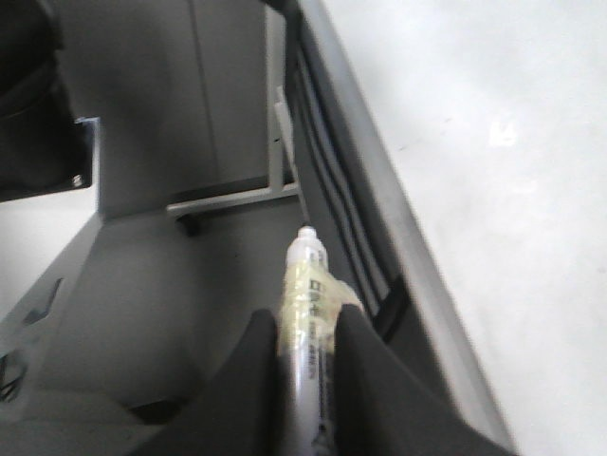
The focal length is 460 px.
Distance, the spot at x=199, y=123 to the spot at x=386, y=142 in centimetres? Leave out the unit.
84.7
how far the spot at x=570, y=42 from the spot at x=187, y=409
Measure in centimetres. Leave out the unit.
25.5
So how far away from us is the spot at x=386, y=142 in this picture in centimetres? Leave out the unit.
30.4
Please report the distance between the lens and the spot at x=187, y=409. Measure in centimetres. Leave out the unit.
7.3
